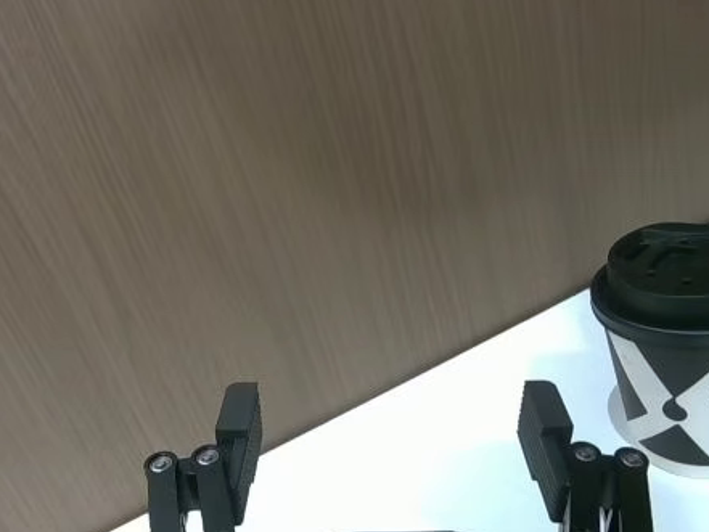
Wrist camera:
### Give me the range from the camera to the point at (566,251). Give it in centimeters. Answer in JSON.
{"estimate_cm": 47.8}

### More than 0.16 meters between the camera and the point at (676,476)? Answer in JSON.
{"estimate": true}

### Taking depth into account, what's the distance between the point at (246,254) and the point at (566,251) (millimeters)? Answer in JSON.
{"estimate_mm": 247}

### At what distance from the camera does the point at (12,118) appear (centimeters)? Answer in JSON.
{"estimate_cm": 30.6}

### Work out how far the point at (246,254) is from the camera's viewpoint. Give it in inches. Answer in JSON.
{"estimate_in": 14.8}

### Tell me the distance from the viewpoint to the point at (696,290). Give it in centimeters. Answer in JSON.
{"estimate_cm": 26.1}

